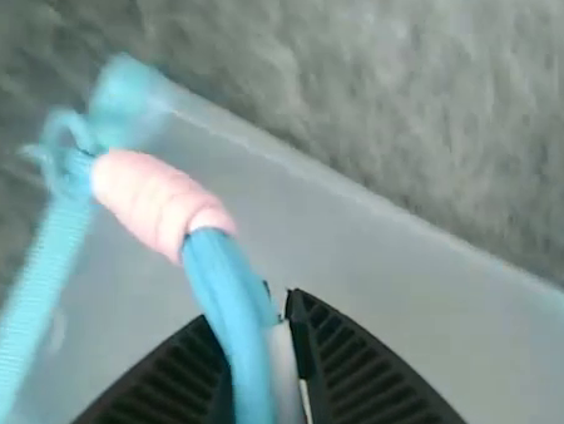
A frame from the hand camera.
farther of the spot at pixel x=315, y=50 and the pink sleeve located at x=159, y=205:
The spot at pixel x=315, y=50
